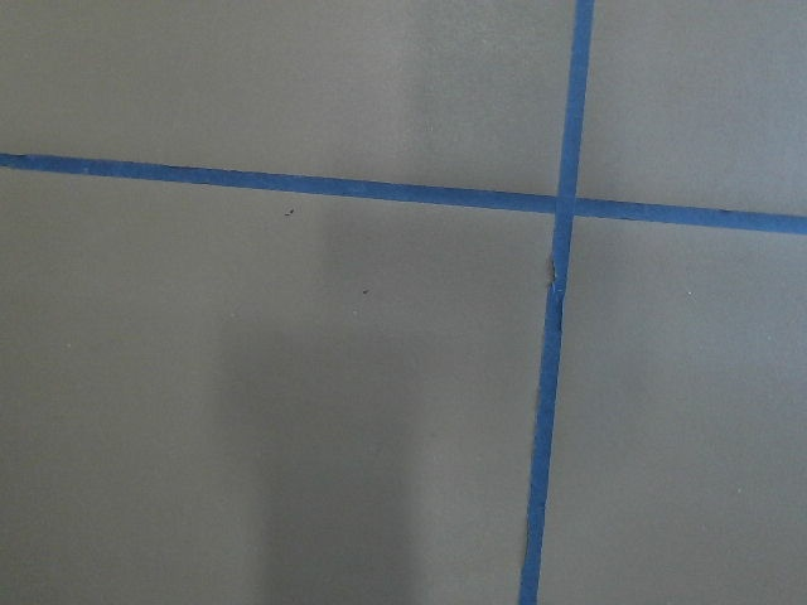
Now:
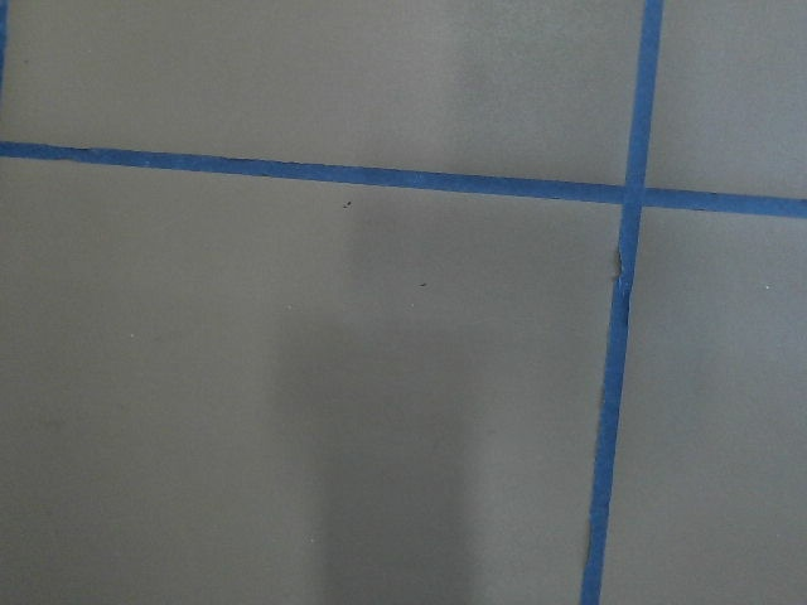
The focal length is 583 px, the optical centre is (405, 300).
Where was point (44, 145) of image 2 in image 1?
out of view
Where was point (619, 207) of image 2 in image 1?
[552, 216]
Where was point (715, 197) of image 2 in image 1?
[641, 207]
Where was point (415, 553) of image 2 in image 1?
[359, 558]
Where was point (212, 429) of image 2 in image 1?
[153, 438]
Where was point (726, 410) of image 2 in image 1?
[654, 409]
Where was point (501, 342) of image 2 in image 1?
[441, 347]
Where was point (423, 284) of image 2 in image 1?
[365, 291]
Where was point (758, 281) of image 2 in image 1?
[681, 287]
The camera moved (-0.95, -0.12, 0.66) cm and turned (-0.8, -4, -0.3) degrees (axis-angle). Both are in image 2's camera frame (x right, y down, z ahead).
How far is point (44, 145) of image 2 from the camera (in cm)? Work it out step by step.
In image 1: out of view, so can't triangulate
Depth ≈ 37.2 cm
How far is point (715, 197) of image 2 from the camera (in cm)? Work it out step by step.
In image 1: (641, 207)
Lens distortion: small
Corrected for the turn = (641, 207) rotated by (0.8, 4, 0.3) degrees = (691, 197)
Shift in x = 691 − 715 = -24 px
Pixels from centre = 691 − 405 = 286 px
Depth = (focal length × move right − pixels from centre × move ahead) ÷ shift = (583 × (-0.95) − 286 × 0.66) ÷ (-24) = (-553.85 − 188.76) ÷ (-24) = -742.61 ÷ (-24) = 30.9 cm
